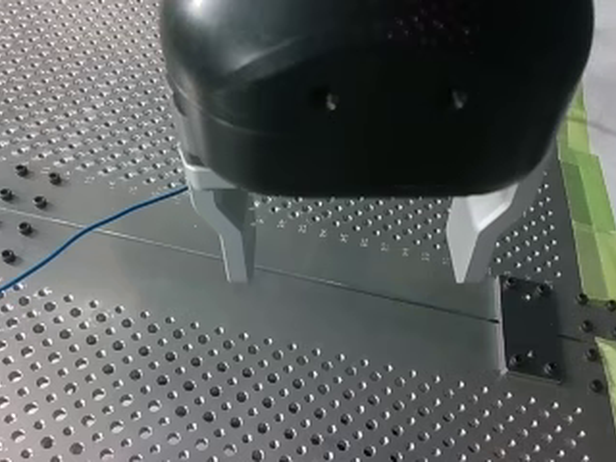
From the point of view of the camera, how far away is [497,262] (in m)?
0.560

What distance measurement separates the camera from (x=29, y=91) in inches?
23.45

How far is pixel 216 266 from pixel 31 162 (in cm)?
20.0

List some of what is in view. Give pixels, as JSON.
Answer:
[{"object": "cable", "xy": [39, 262]}]

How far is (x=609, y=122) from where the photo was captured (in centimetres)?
74.7

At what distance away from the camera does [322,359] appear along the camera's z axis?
46.5 cm

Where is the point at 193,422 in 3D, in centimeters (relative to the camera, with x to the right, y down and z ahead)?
(-8.2, 13.7, 41.5)

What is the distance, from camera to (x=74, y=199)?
0.520 meters

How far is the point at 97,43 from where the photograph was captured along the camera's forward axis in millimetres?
663

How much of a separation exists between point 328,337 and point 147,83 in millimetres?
347

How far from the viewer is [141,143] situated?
57.7 cm

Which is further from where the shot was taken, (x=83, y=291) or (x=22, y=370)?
(x=83, y=291)

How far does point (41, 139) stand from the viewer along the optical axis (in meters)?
0.559

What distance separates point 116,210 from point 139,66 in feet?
0.684

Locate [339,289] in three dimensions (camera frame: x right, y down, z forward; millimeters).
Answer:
(28, 51, 509)

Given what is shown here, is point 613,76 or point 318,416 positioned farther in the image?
point 613,76

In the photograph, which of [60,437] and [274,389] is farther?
[274,389]

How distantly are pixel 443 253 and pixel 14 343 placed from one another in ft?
1.221
